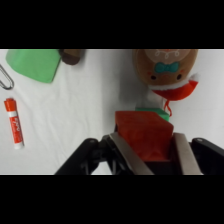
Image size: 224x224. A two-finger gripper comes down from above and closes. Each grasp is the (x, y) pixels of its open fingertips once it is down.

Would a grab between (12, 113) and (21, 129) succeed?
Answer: No

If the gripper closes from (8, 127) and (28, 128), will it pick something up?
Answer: Yes

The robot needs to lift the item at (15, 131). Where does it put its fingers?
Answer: [[9, 122], [26, 128]]

